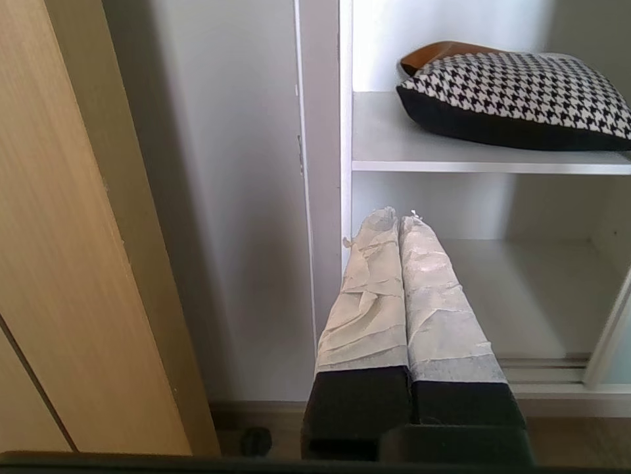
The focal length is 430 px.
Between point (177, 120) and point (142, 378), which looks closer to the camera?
point (142, 378)

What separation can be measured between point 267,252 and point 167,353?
300 mm

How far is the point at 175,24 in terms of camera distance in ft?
1.66

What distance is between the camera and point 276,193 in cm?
61.2

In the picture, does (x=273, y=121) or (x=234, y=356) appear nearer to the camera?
(x=273, y=121)

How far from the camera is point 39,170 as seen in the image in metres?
0.29

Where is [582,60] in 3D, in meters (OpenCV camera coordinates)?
(0.656, -0.435, 1.009)

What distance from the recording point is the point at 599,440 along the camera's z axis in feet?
2.65

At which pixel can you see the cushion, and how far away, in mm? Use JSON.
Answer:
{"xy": [523, 99], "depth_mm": 685}

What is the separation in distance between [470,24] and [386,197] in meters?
0.47

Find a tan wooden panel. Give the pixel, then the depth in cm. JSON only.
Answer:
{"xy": [30, 231], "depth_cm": 32.1}

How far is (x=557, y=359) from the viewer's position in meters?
0.90

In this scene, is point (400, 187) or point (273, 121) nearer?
point (273, 121)

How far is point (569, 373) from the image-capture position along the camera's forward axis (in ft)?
2.85

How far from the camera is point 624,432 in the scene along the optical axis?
2.675 feet

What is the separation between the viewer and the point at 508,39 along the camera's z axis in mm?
997

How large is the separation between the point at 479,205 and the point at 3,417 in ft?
3.66

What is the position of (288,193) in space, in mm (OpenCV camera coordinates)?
(-37, -61, 611)

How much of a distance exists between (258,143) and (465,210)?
824mm

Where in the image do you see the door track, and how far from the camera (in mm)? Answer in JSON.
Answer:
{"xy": [543, 368], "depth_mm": 882}
